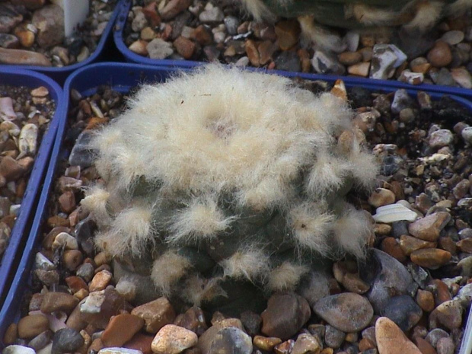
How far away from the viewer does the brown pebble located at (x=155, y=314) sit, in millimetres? 211
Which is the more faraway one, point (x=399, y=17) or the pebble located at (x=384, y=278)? point (x=399, y=17)
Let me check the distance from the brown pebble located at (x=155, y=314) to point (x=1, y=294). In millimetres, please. 41
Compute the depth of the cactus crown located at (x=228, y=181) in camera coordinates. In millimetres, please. 199
